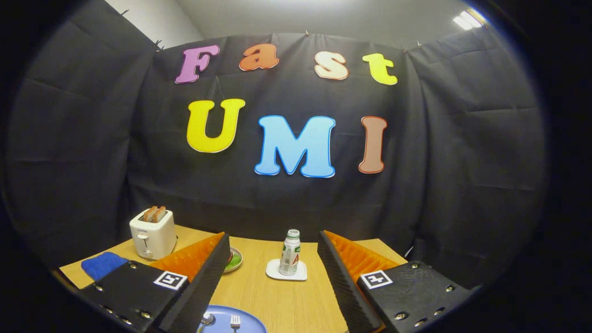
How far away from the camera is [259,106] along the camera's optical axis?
79.4cm

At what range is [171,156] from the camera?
2.543 ft

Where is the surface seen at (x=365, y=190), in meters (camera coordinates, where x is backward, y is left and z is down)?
(-0.785, -0.312, 0.125)

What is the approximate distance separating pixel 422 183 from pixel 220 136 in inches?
38.63

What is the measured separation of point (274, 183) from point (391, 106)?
2.352ft

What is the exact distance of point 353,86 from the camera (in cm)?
80.6

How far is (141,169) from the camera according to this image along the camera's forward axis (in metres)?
0.77

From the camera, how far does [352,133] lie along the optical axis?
79.2 centimetres

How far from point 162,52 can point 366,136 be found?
1.43 metres

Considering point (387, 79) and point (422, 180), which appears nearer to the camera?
point (422, 180)

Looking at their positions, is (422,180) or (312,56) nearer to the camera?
(422,180)

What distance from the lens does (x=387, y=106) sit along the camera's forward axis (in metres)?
0.80

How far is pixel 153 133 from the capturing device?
2.534ft

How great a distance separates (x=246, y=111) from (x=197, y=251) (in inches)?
31.26

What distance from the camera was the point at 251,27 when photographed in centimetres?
145.9

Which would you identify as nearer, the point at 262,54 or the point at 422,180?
the point at 422,180

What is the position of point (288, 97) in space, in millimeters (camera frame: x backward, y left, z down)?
(-798, 29, -366)

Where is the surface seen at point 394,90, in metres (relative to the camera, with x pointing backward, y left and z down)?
(-0.798, -0.532, -0.450)

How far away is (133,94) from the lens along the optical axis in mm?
715

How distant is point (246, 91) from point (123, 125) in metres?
0.78

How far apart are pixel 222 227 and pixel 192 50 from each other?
1.20m
